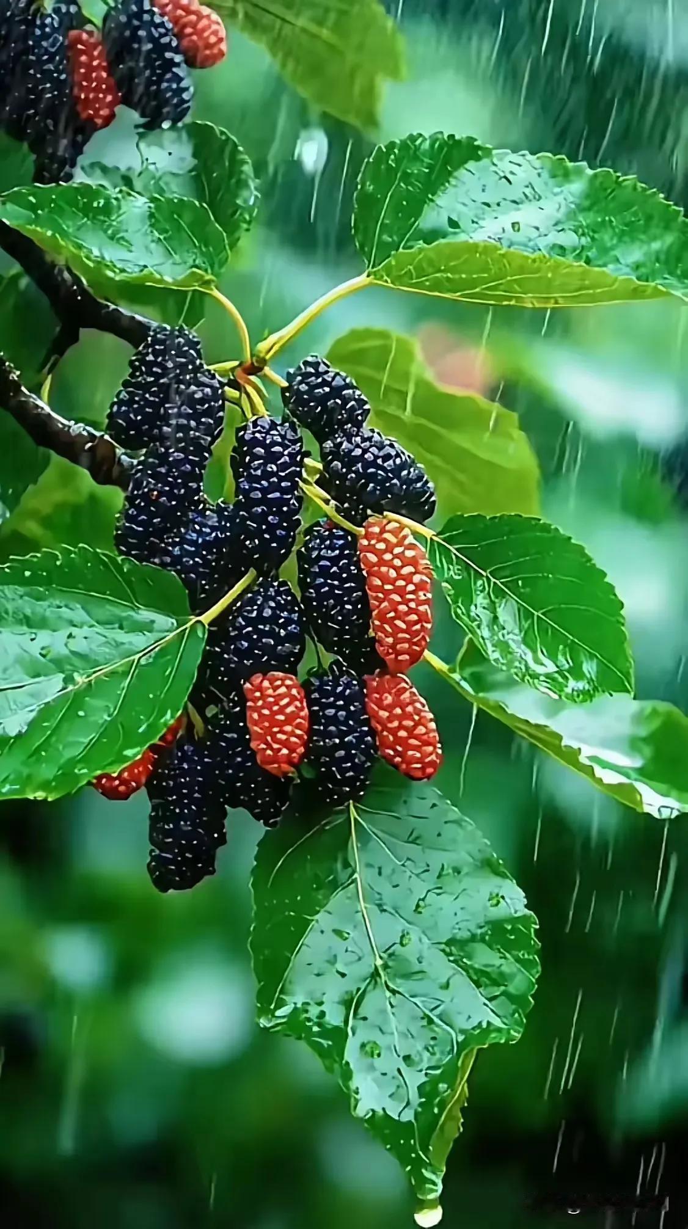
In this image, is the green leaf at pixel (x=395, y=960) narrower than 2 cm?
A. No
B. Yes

A

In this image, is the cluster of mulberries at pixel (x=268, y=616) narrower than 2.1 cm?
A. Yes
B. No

B

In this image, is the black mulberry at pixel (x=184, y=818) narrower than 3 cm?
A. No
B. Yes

B

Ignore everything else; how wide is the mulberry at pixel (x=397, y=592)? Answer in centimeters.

1.0 cm

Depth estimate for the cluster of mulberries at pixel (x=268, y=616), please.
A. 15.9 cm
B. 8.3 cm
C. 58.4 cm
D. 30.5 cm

D

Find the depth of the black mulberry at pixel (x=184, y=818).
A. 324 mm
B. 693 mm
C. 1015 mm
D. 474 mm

A

